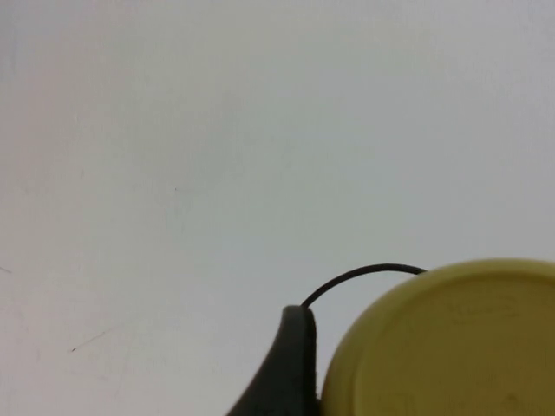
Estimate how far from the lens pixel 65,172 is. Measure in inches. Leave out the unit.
17.7

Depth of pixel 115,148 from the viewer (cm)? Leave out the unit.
44.5

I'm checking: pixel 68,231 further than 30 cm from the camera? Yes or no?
yes

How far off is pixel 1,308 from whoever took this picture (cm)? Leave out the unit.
44.7

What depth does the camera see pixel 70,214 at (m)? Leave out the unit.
0.445

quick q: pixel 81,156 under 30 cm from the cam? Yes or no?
no

